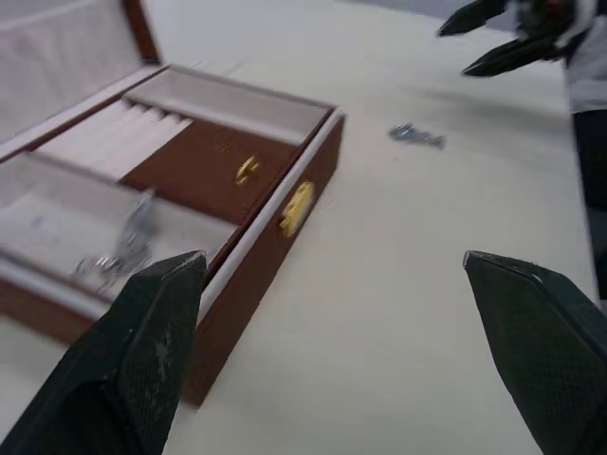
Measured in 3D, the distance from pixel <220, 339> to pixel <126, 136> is 15.8 cm.
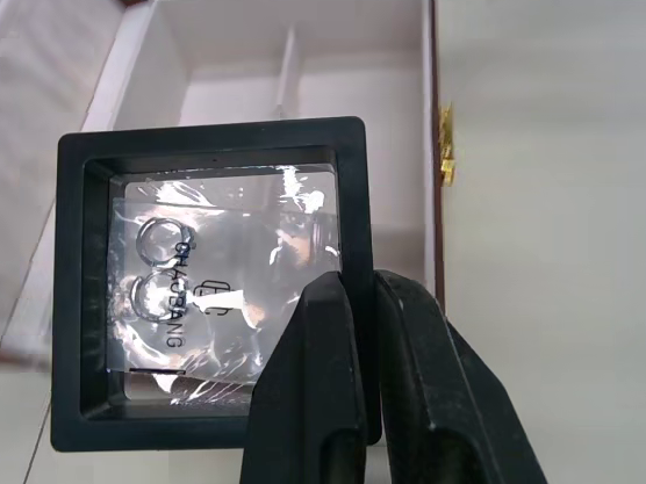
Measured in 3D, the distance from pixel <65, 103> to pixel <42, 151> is 3.3 cm.
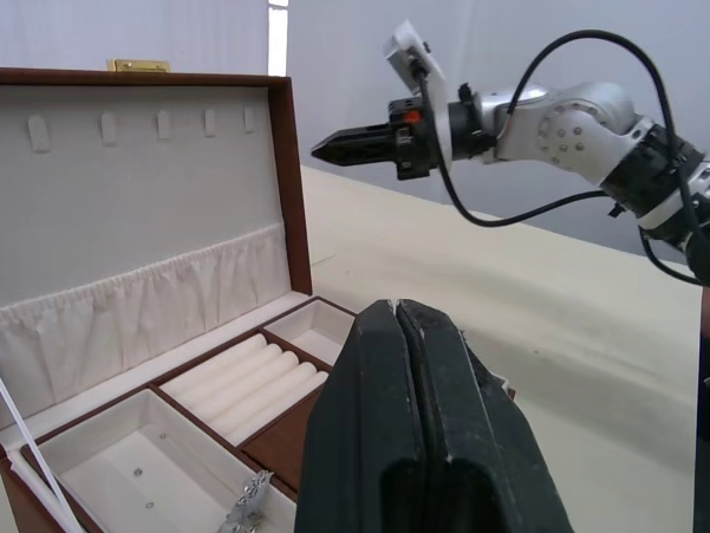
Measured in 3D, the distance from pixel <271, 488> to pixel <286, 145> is 23.3 cm.
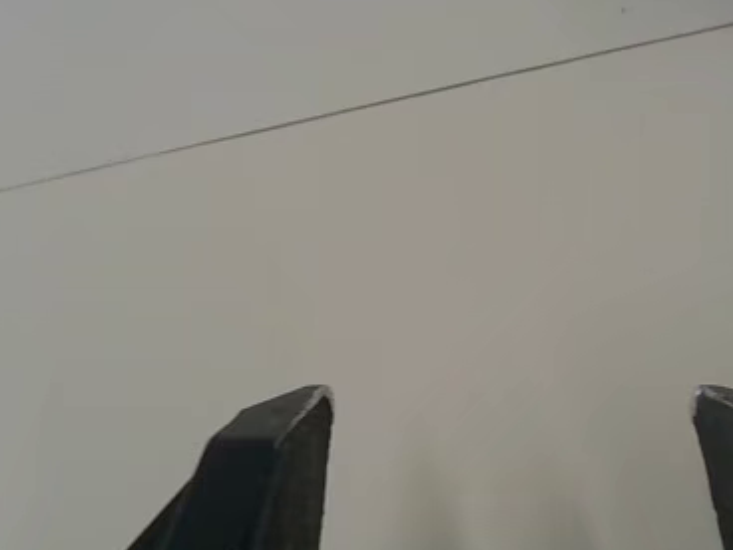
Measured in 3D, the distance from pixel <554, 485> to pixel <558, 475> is 0.2 cm.
